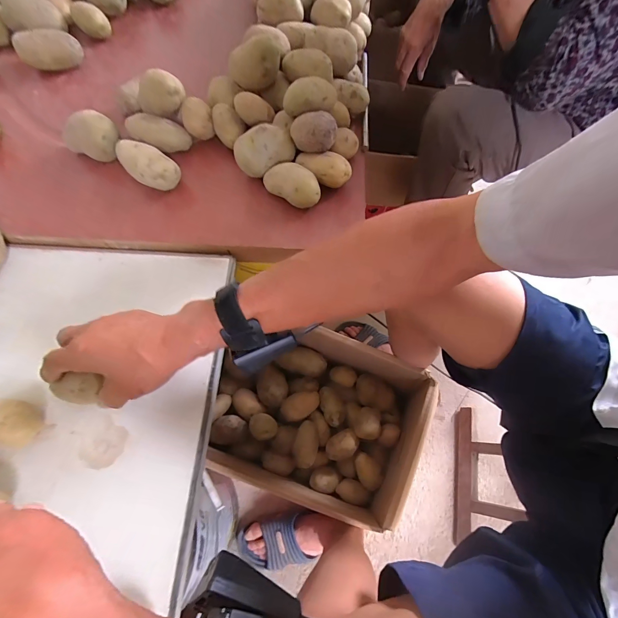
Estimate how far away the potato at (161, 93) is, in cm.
45.2
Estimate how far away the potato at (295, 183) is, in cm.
45.8
